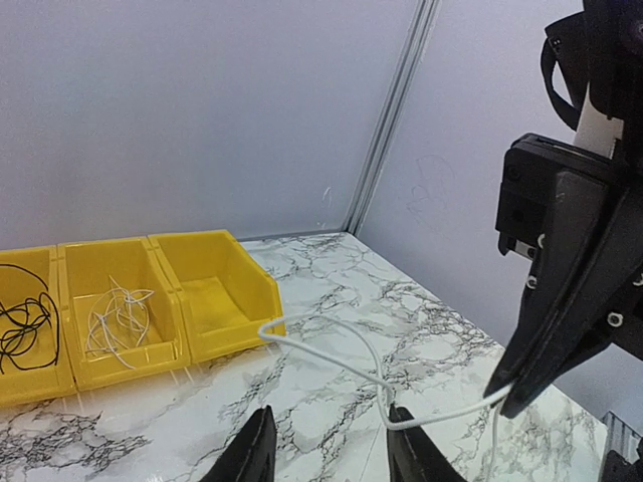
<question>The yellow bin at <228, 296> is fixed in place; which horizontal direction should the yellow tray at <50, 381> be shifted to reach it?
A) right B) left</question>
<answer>A</answer>
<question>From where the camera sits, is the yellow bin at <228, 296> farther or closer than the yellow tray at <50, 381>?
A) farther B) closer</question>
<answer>A</answer>
